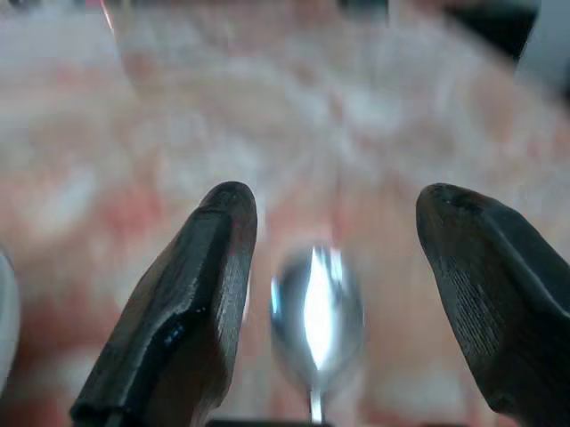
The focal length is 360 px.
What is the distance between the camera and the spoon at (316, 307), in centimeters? 15.9 centimeters.
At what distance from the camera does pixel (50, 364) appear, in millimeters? 150 millimeters.
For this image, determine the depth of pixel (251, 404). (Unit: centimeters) 13.5 centimeters.
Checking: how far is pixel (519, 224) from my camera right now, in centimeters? 6.9 centimeters.
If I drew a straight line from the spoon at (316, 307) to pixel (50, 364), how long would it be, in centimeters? 11.4 centimeters.
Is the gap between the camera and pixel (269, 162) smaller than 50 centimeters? Yep.
